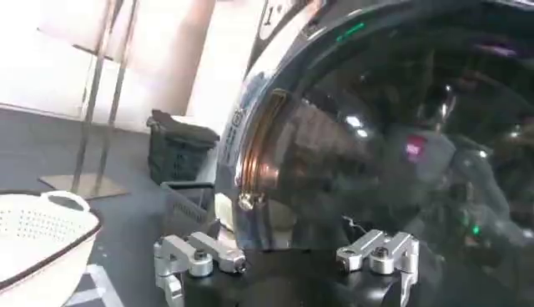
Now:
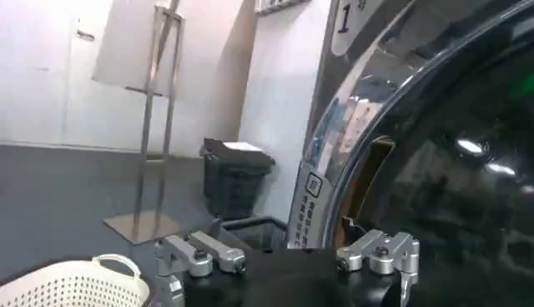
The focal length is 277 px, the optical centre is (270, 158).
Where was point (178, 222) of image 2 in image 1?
[120, 185]
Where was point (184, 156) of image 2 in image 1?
[131, 129]
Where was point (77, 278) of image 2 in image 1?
[23, 211]
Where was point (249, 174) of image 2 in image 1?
[194, 146]
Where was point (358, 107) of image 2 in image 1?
[265, 71]
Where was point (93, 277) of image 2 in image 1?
[40, 211]
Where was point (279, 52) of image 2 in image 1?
[234, 36]
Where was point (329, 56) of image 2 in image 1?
[258, 39]
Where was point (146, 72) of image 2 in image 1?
[98, 33]
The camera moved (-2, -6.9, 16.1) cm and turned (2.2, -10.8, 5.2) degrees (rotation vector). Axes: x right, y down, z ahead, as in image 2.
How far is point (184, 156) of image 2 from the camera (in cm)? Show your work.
Match in image 1: (131, 129)
Lens distortion: small
Corrected for the turn = (131, 129) rotated by (-2.2, 10.8, -5.2) degrees = (190, 151)
Shift in x = 190 − 184 = 6 px, too small to triangulate
Depth ≈ 336.9 cm
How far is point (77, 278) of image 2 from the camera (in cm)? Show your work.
Match in image 1: (23, 211)
Lens distortion: small
Corrected for the turn = (23, 211) rotated by (-2.2, 10.8, -5.2) degrees = (108, 232)
Shift in y = 232 − 278 = -46 px
Pixels from centre = 232 − 158 = 74 px
Depth = (focal length × move down − pixels from centre × move ahead) ÷ shift = (277 × (-6.9) − 74 × 16.1) ÷ (-46) = (-1911.3 − 1191.4) ÷ (-46) = -3102.7 ÷ (-46) = 67.5 cm
